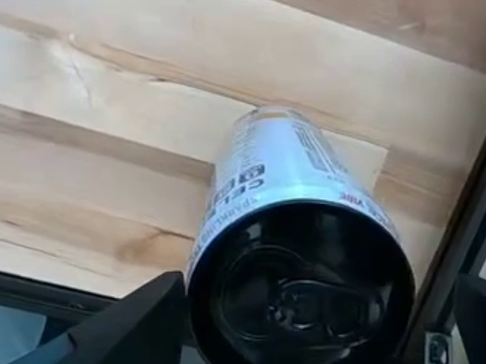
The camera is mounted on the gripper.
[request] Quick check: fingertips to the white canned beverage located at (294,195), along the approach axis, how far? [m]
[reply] ~0.008 metres
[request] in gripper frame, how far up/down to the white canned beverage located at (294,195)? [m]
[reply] 0.020 metres up
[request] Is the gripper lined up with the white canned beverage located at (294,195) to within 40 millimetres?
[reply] yes
